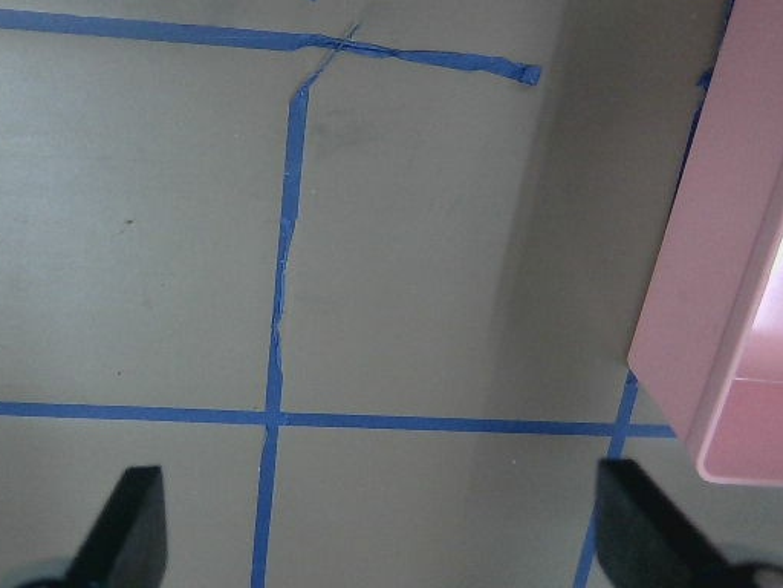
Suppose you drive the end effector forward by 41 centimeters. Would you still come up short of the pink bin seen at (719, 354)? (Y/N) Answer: N
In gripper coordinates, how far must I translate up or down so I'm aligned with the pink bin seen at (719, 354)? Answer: Down by 3.1 centimeters
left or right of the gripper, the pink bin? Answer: Right
